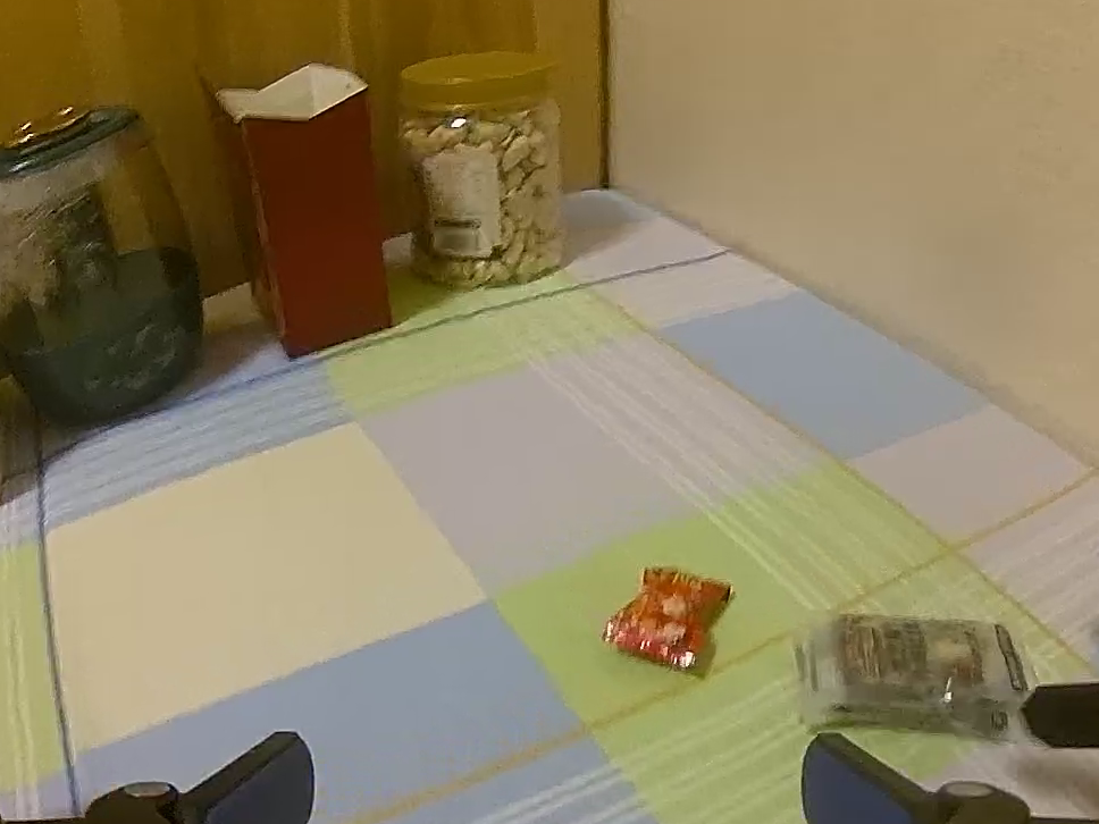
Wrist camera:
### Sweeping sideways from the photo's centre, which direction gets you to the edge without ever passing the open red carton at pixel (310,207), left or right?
right

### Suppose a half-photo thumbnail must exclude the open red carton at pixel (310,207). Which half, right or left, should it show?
right

